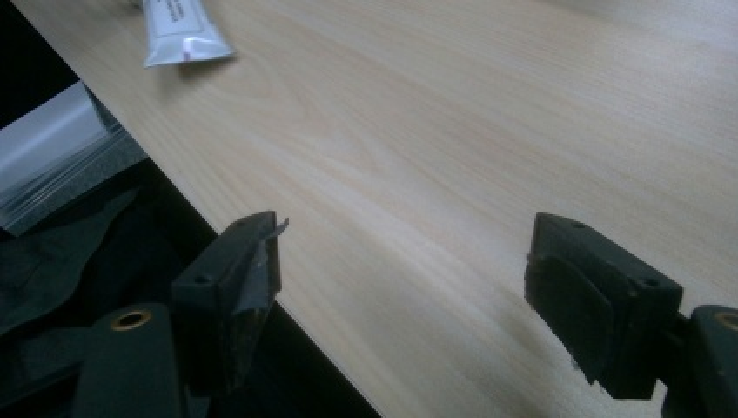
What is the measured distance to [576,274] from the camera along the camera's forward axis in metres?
0.07

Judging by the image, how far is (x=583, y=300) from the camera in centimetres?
7.2

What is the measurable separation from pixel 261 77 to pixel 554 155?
0.15 m

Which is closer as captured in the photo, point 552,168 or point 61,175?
point 552,168

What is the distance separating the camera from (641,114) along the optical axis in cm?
14.5

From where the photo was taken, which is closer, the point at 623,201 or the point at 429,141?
the point at 623,201

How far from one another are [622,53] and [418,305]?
5.50 inches

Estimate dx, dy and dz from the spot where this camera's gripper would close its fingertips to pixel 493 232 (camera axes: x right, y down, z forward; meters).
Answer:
(0.035, 0.002, 0.021)

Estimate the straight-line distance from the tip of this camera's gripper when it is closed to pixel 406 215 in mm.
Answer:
32

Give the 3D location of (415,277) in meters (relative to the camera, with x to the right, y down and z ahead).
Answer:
(0.016, 0.024, 0.131)

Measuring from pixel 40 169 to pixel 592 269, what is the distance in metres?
1.31

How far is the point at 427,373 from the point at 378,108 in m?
0.11

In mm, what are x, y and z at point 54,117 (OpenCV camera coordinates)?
(-791, -230, 947)

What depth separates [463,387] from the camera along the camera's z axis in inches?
4.41

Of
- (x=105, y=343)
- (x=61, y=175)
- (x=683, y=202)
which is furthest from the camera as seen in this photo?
(x=61, y=175)

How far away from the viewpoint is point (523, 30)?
0.587ft

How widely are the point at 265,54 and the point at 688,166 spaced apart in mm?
198

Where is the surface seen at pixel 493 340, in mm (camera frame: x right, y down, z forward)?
(39, 41, 117)

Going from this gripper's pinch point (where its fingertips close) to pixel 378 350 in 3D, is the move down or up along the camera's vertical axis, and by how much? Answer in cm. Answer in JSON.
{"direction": "down", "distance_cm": 3.9}

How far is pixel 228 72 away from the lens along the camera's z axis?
0.21m

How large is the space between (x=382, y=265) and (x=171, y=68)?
17.7cm

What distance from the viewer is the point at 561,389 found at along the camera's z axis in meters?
0.11

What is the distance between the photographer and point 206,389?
0.222 ft

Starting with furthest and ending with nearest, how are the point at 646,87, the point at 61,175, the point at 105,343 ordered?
the point at 61,175 → the point at 646,87 → the point at 105,343

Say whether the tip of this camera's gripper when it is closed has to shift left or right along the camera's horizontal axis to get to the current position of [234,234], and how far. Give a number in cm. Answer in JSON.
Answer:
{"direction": "left", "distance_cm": 3.9}

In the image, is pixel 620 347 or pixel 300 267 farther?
pixel 300 267

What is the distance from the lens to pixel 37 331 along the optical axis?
0.890 feet
